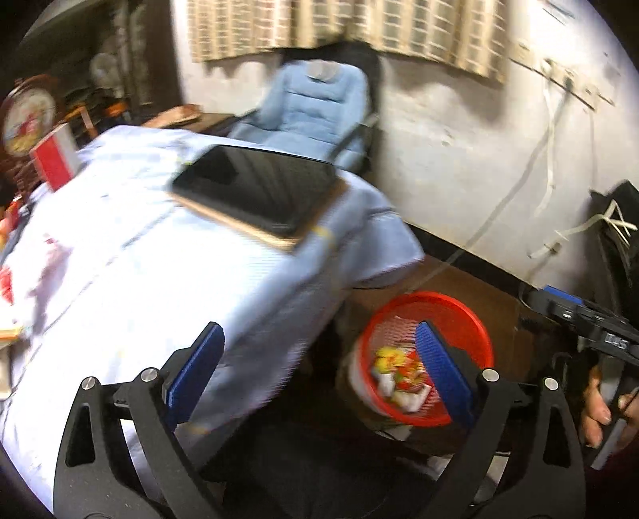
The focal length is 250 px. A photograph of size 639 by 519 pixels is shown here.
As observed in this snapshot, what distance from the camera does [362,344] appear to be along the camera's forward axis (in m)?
0.315

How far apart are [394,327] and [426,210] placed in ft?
2.481

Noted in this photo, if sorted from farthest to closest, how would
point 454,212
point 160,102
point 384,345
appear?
point 160,102 > point 454,212 > point 384,345

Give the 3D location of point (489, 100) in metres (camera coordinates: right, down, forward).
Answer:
(0.554, -0.508, 0.536)

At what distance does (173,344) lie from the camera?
0.114 meters

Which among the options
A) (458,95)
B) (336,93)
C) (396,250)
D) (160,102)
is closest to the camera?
(396,250)

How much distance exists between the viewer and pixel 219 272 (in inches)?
5.83

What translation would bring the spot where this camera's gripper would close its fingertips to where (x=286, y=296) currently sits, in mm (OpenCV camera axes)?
(-21, -9, 21)

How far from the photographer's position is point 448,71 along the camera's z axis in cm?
55.5

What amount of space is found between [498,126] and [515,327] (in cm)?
86.1

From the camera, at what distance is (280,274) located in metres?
0.150

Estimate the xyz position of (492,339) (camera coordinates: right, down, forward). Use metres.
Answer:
(0.738, 0.360, 0.817)

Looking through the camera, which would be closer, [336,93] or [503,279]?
[336,93]

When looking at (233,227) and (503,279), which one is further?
(503,279)

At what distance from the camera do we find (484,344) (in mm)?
301

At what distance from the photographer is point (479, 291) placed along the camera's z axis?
0.974 m

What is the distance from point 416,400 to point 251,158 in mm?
457

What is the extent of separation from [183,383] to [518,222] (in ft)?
3.567

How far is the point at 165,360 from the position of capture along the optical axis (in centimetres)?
10.7

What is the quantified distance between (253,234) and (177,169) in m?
0.182

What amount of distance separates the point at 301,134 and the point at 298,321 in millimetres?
917

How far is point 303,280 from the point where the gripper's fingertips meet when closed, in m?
0.035

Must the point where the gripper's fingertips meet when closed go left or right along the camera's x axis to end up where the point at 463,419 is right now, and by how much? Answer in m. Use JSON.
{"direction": "right", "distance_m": 0.048}

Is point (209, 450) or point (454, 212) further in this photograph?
point (454, 212)

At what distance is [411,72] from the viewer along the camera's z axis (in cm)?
63.0

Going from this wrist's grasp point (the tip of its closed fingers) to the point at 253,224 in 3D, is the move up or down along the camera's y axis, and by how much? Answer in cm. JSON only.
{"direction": "up", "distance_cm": 5.5}

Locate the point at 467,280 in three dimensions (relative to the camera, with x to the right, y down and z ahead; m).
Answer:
(0.703, 0.119, 1.020)
